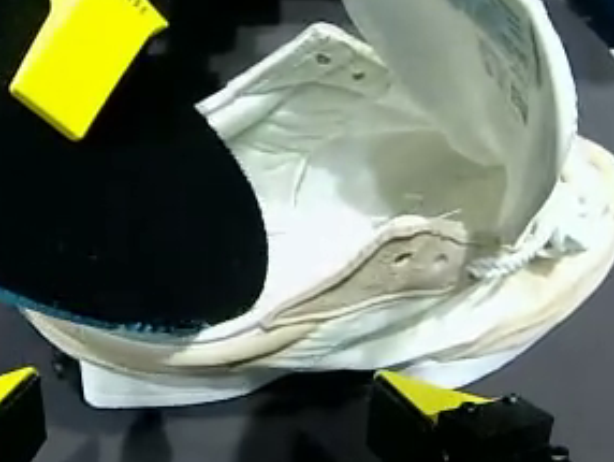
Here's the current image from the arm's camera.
Please verify whether the lens is less than 56 millimetres from point <3, 123>. No
Measure the straight-line distance from point <378, 323> to point <484, 390>. Measure in mm. Roughly is fine. Write numbers in words. One hundred six millimetres
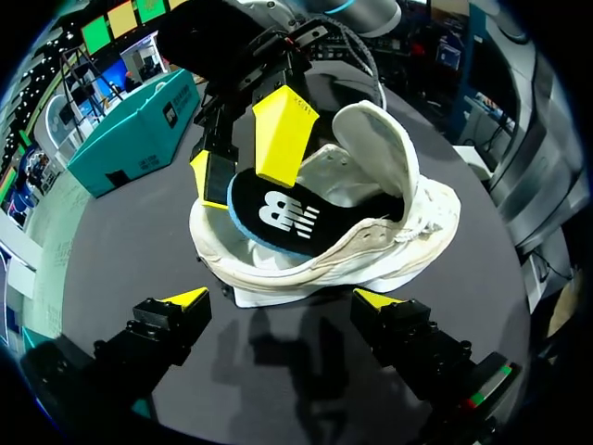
Please verify whether the lens is less than 200 millimetres from point <212, 191>. Yes
Measure the straight-line distance from point <212, 191> to point <182, 164>. Measure in mm. Roughly is fine. Write numbers in words. Two hundred ninety-three millimetres
